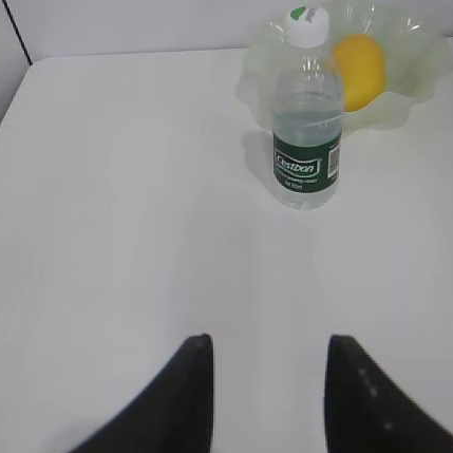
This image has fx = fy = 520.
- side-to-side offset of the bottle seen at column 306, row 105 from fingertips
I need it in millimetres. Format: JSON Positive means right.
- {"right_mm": 34}
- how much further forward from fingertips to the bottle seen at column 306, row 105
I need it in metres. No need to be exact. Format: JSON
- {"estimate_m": 0.31}
